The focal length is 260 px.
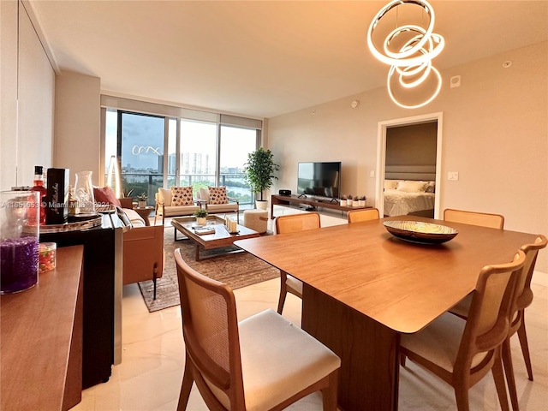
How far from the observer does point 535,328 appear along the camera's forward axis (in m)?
2.09

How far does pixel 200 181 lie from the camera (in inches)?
259

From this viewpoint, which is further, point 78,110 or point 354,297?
point 78,110

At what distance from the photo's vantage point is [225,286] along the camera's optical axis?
2.40 feet

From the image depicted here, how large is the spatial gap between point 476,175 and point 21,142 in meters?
5.03

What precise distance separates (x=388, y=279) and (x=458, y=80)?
12.2 ft

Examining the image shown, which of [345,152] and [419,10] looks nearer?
[419,10]

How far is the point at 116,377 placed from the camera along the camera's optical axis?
60.0 inches

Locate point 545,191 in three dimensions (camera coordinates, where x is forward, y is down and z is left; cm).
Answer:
(289, -15, -297)

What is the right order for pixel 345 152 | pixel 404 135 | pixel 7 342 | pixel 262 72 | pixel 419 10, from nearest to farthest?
pixel 7 342 → pixel 419 10 → pixel 262 72 → pixel 345 152 → pixel 404 135

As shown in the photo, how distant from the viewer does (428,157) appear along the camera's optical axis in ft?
20.7

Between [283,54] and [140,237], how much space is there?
9.17 ft

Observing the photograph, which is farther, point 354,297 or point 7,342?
point 354,297

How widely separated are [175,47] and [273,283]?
309 centimetres

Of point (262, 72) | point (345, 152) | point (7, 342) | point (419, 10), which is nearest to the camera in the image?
point (7, 342)

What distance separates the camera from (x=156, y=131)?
233 inches

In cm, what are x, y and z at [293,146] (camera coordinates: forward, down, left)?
(644, -143, -47)

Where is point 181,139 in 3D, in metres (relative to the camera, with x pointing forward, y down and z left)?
(6.21, -1.54, 2.17)

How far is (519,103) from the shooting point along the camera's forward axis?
3.03 meters

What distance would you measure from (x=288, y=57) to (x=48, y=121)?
3.42 meters

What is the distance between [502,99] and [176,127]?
5818 millimetres

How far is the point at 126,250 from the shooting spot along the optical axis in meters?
2.17

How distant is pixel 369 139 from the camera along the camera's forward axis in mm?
4641
